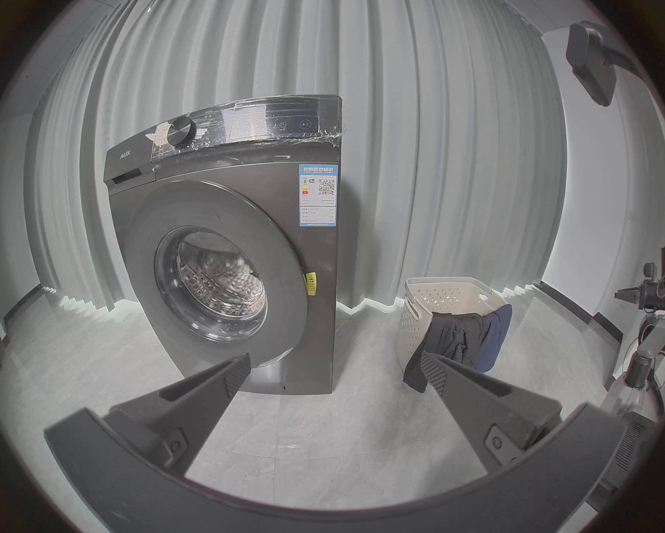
Prompt: Find the distance between the spot at x=177, y=334 and the camera.
[A] 39.7 cm
[B] 73.2 cm
[C] 135.1 cm
Response: [A] 39.7 cm

Prompt: Give me the depth of the spot at x=437, y=142.
[A] 72.0 cm
[B] 39.0 cm
Response: [A] 72.0 cm

Prompt: How distant is the spot at x=437, y=142 from the spot at x=402, y=142?
[A] 19.3 cm
[B] 9.3 cm
Response: [A] 19.3 cm

Prompt: Looking at this photo, what's the depth of the spot at x=383, y=356?
[A] 116.7 cm
[B] 75.1 cm
Response: [B] 75.1 cm

Prompt: How much more remote from the camera is the spot at x=402, y=142 than the spot at x=444, y=334?
[A] 7.4 cm
[B] 14.2 cm
[C] 27.4 cm
[D] 3.8 cm
Response: [C] 27.4 cm

Prompt: What is the distance between the camera and the spot at x=433, y=342?
[A] 21.9 cm
[B] 15.1 cm
[C] 46.0 cm
[D] 31.7 cm
Response: [C] 46.0 cm

Prompt: How far off is the spot at x=212, y=176 from whoever took this picture?
[A] 27.2 cm
[B] 14.6 cm
Response: [A] 27.2 cm

